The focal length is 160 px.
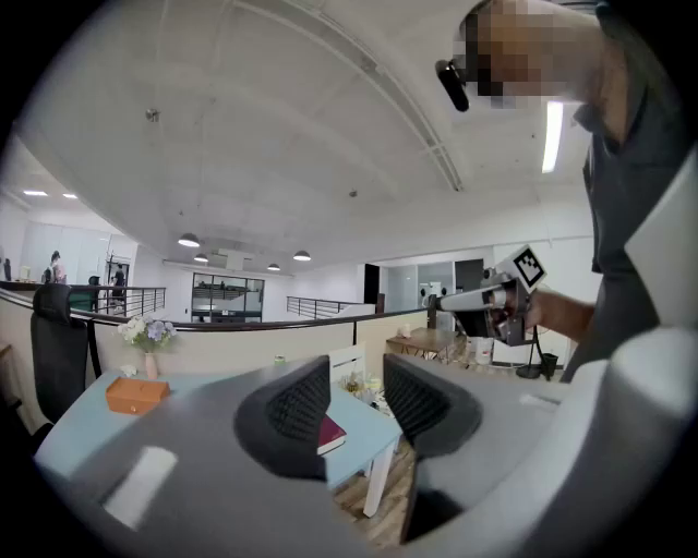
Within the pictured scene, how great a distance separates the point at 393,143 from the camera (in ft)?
7.02

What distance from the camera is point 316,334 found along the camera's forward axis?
3.832 ft

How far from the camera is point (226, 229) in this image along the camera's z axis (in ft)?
14.64

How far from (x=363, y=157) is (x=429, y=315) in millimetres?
3024

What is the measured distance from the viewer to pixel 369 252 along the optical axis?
168.57 inches

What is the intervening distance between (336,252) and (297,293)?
2.73m

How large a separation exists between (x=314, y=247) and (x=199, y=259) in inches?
165.37

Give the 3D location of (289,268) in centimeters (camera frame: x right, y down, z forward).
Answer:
(-263.2, -30.2, 666.4)

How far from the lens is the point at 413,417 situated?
0.06 meters

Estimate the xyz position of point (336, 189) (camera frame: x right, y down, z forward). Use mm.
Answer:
(-339, -1912, 3350)

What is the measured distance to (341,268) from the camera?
18.468 feet

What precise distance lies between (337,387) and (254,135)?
131.46 inches

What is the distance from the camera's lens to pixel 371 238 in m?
4.26

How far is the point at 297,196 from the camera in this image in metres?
3.54

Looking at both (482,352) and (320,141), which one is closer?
(320,141)

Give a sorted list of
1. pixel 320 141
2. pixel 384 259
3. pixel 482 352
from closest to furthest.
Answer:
pixel 320 141 → pixel 482 352 → pixel 384 259

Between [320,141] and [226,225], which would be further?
[226,225]

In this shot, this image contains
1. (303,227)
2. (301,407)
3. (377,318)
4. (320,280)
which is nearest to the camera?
(301,407)

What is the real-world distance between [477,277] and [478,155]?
322.3cm

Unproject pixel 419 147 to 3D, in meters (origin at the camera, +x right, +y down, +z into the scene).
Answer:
(1.100, -2.098, 2.162)

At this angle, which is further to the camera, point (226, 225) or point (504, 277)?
point (226, 225)

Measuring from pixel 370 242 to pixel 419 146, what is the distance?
2534mm

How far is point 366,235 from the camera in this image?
4.35 m
